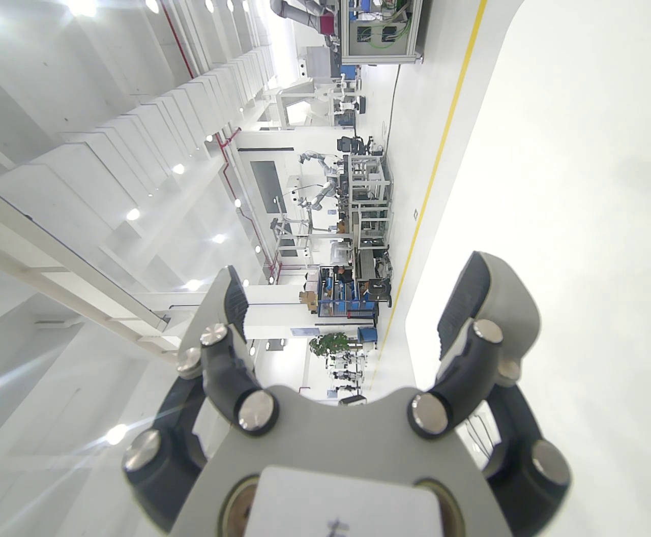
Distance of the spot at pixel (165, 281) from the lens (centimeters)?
approx. 447.9 cm
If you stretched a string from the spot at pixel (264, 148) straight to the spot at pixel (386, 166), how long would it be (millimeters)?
approx. 3698 mm
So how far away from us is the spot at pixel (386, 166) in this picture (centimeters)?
approx. 465.2 cm
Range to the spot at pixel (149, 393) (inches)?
approx. 168.6 in
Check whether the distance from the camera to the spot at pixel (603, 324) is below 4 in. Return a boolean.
false
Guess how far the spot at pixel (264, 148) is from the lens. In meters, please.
approx. 6.314 m
